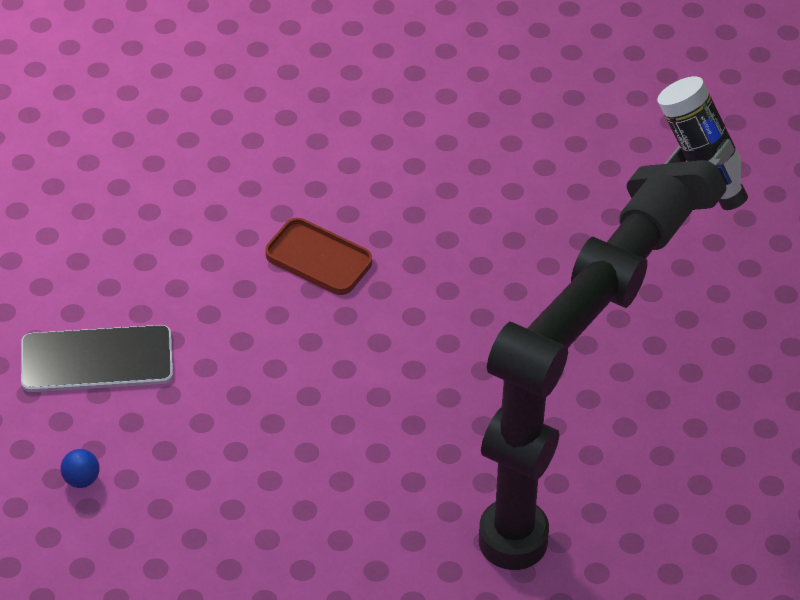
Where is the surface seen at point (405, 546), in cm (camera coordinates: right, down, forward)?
(0.6, 24.9, 277.6)

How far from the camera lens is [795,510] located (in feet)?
9.217

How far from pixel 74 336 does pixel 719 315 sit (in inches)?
27.33

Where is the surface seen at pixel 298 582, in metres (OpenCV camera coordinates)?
(-0.101, 0.282, 2.747)

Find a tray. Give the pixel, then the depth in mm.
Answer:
[319, 256], 3020 mm

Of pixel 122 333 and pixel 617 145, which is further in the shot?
pixel 617 145

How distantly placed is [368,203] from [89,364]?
0.379 meters

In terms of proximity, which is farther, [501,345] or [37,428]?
[37,428]

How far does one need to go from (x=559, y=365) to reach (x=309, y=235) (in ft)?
1.843

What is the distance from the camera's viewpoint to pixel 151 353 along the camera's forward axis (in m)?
2.923

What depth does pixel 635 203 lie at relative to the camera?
9.015 feet

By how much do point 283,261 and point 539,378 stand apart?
55.4 centimetres

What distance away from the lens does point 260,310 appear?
297.4 cm

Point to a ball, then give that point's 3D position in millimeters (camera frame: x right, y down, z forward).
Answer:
(80, 468), at (-324, 171, 2791)

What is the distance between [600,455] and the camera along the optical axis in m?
2.852

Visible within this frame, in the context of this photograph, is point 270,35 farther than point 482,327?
Yes

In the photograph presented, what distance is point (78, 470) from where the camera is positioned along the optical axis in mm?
2791

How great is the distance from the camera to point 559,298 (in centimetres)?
262.6

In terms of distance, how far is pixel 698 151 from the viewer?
2818 millimetres
